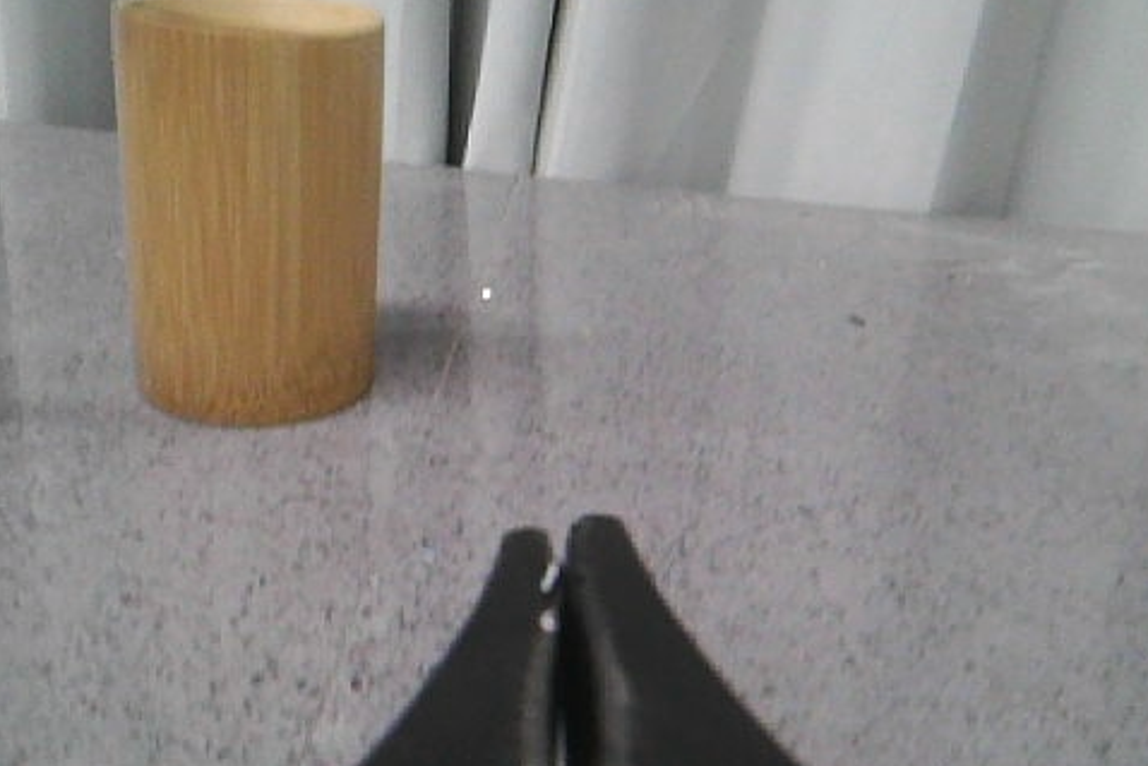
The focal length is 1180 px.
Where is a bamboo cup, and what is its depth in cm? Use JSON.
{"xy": [248, 87], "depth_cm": 33.2}
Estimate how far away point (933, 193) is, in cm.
69.9
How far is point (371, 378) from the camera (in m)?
0.41
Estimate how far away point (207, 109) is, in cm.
33.1
